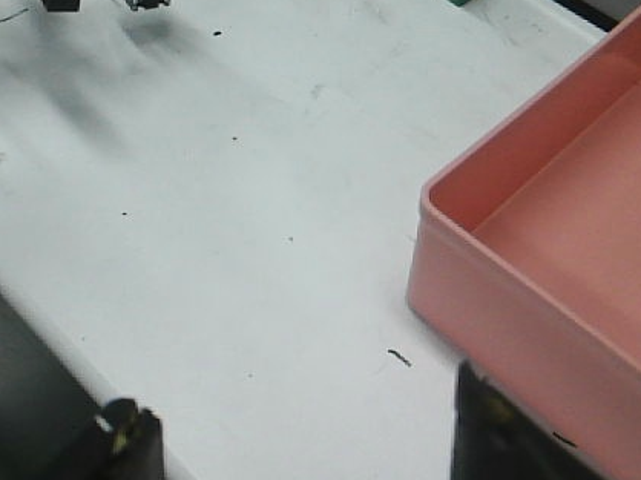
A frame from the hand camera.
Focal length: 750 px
**Teleop check — nudging the hand 700 mm forward, would it still be short of the salmon plastic bin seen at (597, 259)? Write 1 for yes and 0 for no.**
0

**Does the salmon plastic bin lie left or right of the jaws?**
Right.

